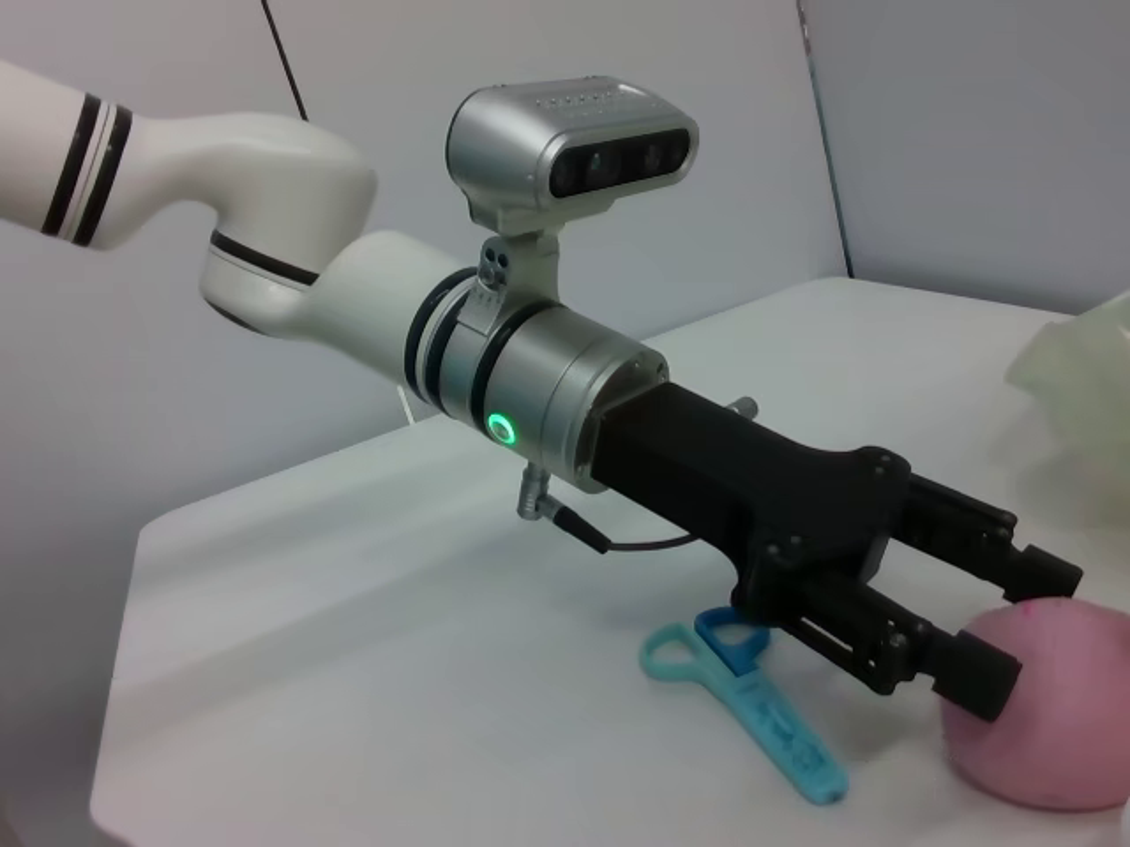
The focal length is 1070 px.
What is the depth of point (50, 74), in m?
0.735
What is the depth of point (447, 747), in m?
0.413
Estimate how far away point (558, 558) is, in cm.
54.2
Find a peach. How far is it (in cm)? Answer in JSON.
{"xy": [1058, 724], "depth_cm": 28.8}
